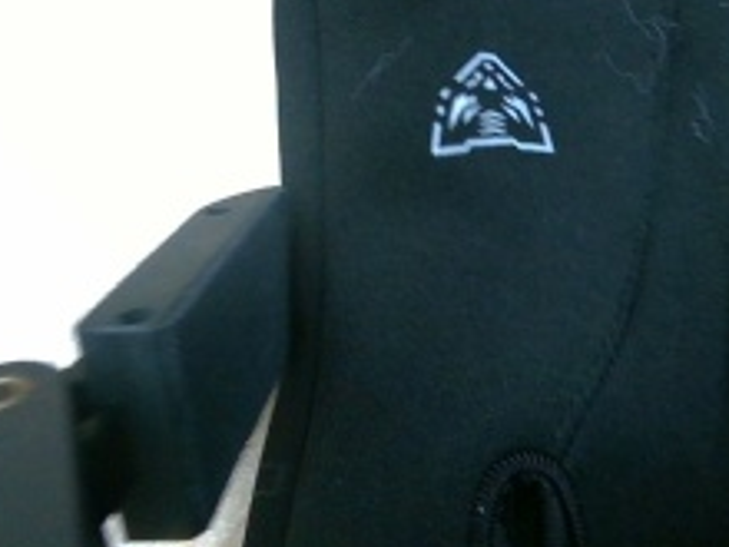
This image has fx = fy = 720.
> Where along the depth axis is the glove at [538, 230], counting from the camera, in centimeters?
9.8
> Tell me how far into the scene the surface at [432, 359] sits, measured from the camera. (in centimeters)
10.0
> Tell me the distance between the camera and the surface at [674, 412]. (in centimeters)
9.6
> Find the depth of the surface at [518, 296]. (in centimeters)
9.8
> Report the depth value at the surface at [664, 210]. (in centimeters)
9.6
